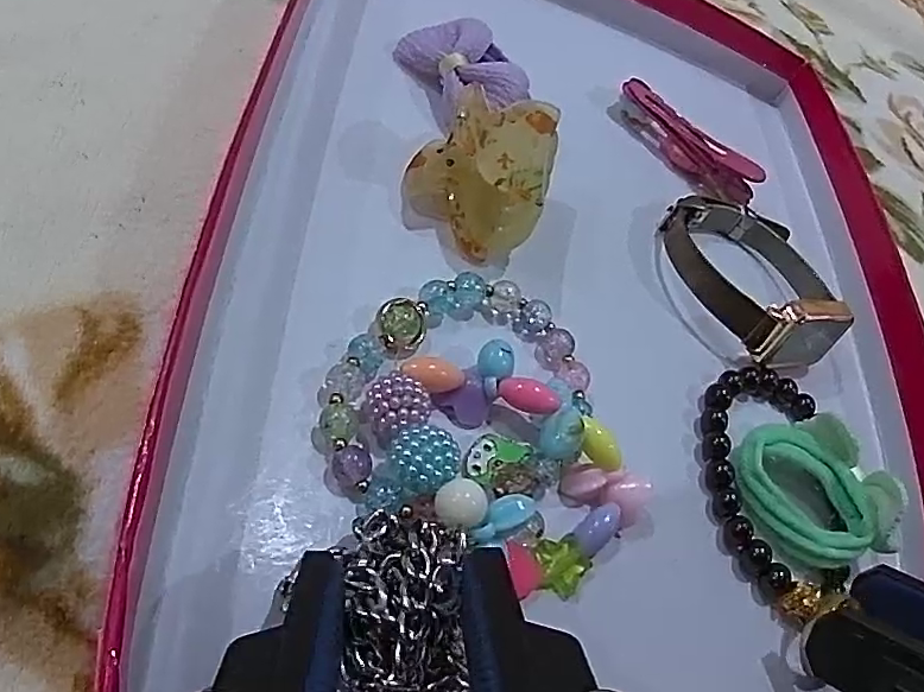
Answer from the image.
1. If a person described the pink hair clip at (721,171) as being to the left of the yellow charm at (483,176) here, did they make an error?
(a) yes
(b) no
a
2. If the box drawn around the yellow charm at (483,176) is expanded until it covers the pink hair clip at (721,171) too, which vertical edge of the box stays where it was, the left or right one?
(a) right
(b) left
b
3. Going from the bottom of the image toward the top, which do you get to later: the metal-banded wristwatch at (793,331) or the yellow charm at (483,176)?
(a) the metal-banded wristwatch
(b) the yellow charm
b
